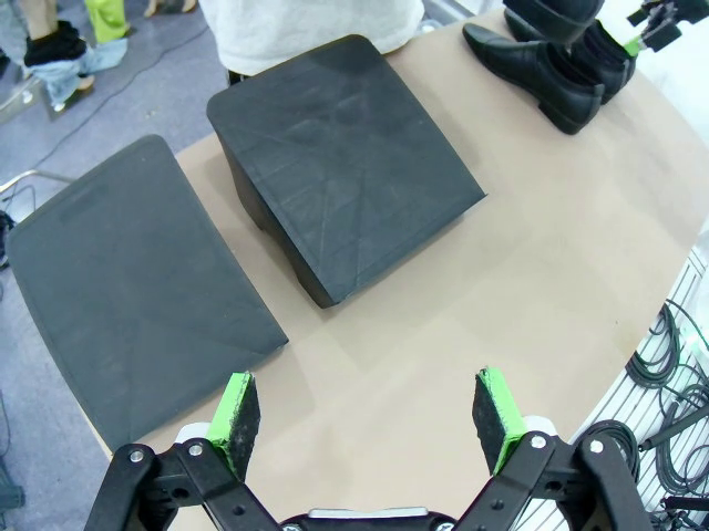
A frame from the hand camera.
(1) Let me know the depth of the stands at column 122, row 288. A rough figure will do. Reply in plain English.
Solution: Estimated at 33cm.
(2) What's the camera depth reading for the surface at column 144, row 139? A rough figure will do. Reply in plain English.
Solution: 35cm.
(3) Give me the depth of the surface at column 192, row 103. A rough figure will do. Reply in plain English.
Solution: It's 157cm away.
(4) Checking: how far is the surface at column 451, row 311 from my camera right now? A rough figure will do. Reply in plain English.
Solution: 45cm.
